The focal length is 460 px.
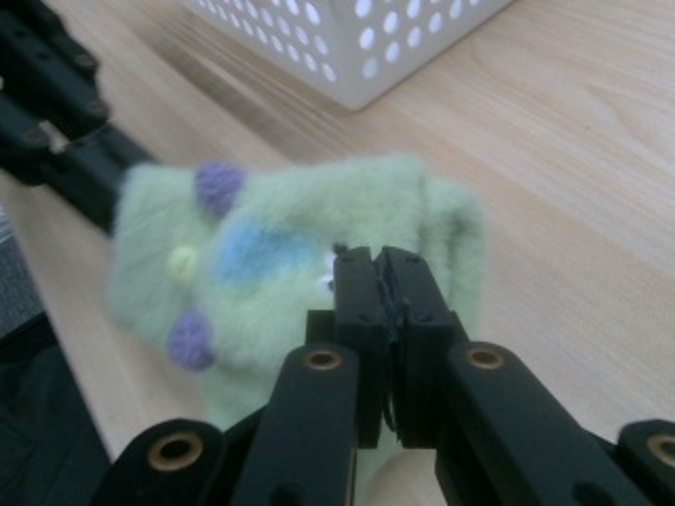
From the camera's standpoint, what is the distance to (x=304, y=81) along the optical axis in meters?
0.256

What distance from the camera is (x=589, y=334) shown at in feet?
0.513

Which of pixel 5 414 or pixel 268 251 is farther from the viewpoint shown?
pixel 5 414

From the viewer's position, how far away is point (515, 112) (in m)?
0.220

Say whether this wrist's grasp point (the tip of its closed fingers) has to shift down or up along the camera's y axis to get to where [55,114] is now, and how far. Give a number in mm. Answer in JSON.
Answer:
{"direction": "up", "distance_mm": 56}

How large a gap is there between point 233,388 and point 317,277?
1.53 inches

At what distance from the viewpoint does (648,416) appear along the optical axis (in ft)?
0.458

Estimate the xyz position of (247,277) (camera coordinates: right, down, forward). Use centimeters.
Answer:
(-2.1, 0.6, 10.7)

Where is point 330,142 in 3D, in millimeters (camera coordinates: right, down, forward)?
(-4, -56, 232)

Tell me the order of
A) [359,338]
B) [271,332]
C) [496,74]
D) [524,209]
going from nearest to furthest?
1. [359,338]
2. [271,332]
3. [524,209]
4. [496,74]

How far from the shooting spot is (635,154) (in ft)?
0.636

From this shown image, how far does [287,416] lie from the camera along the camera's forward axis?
56 millimetres

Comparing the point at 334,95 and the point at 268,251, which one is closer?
the point at 268,251

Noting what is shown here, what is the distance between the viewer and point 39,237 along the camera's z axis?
0.767ft

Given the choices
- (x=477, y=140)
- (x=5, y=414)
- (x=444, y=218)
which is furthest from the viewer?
(x=5, y=414)

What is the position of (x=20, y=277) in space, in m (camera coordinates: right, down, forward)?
(-0.770, 0.059, 1.095)

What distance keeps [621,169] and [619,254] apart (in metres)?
0.043

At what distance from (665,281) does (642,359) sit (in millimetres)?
32

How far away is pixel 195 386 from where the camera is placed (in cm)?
17.2

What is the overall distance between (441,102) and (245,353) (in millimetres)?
180

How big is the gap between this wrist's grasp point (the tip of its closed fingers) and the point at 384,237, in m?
0.012

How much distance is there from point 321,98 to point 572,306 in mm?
166

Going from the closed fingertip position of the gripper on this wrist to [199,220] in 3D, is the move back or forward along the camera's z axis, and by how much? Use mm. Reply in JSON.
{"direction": "forward", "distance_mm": 24}

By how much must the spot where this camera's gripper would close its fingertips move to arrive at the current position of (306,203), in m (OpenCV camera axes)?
(-0.015, -0.019, 0.001)

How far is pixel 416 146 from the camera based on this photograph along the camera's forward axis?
0.720ft

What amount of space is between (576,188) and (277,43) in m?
0.169

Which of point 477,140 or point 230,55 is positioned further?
point 230,55
